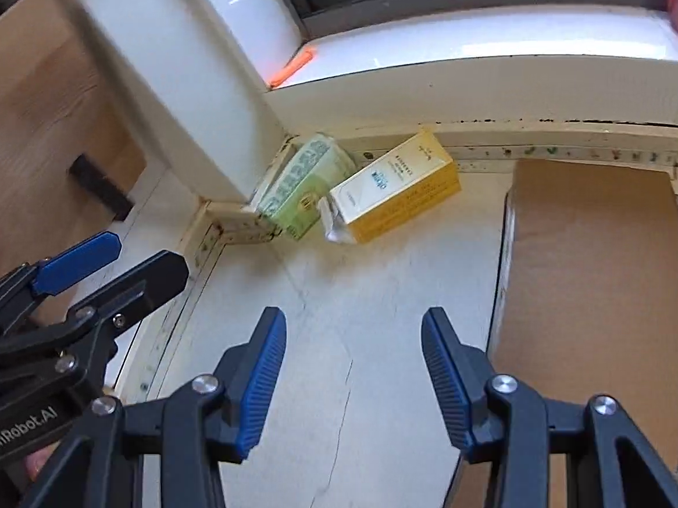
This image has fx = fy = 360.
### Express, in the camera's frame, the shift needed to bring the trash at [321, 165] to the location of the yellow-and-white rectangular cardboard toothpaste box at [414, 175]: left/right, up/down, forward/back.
right: 8.4 cm / down: 1.8 cm / back: 5.7 cm

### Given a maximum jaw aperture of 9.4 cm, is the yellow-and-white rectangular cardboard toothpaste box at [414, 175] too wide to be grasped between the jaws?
no

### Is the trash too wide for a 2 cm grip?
yes

